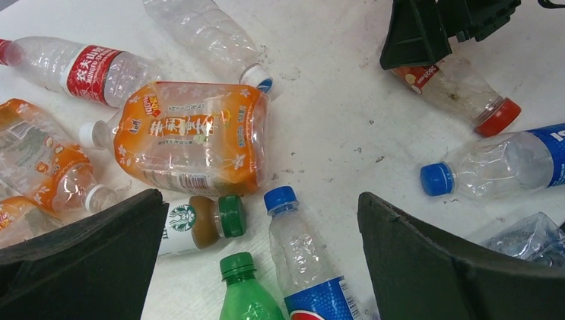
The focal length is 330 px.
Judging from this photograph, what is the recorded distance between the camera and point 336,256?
0.320 meters

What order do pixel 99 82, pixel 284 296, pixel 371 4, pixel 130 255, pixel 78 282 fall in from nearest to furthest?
pixel 78 282 → pixel 130 255 → pixel 284 296 → pixel 99 82 → pixel 371 4

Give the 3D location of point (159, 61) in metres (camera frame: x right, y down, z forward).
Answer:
(-0.161, -0.129, 0.423)

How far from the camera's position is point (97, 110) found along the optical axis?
15.82 inches

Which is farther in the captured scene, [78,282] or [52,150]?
[52,150]

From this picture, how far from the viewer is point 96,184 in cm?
33.4

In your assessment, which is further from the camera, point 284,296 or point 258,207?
point 258,207

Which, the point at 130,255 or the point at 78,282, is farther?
the point at 130,255

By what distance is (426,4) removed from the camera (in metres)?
0.271

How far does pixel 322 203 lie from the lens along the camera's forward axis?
0.340 meters

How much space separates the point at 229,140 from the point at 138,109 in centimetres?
10.1

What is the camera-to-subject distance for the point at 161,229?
0.468ft

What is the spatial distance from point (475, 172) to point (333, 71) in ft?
0.614

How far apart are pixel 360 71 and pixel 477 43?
142mm

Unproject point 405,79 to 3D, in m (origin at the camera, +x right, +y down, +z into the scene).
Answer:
(0.134, -0.088, 0.362)

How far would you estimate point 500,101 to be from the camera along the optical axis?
331 mm

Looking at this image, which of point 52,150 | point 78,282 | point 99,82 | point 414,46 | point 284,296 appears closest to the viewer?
point 78,282

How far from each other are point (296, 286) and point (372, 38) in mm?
307

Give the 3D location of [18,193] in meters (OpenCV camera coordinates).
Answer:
(-0.293, 0.037, 0.351)

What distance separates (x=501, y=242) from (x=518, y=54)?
229 millimetres

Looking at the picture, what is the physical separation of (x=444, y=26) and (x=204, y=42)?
239 millimetres

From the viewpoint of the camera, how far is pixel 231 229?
0.985 ft

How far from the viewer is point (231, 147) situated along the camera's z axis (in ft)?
0.991
